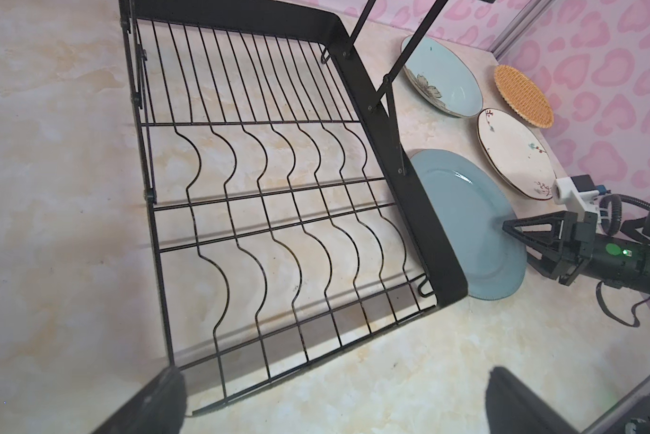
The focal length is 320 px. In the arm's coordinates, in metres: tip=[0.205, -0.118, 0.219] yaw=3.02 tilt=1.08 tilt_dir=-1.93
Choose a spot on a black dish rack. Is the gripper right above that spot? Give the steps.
Black dish rack: at (302, 248)
Going straight down, the gripper lands at: (222, 408)
Error right in the image ≈ 0.058 m
Error up in the image ≈ 0.141 m
Image right, in the arm's axes = (cos(yaw), sin(yaw)) = (cos(3.02), sin(3.02)) = (-0.993, 0.121)
Image up, in the arm's axes = (-sin(yaw), cos(yaw)) = (-0.121, -0.993)
Move = error right · image right + error up · image up = 0.058 · (-0.993, 0.121) + 0.141 · (-0.121, -0.993) = (-0.075, -0.133) m
Target = tip + move = (0.205, -0.118) + (-0.075, -0.133) = (0.130, -0.251) m
Distance to move = √((-0.075)² + (-0.133)²) = 0.153 m
Lined up (within 0.02 m)? 0.153 ≥ 0.02, so no
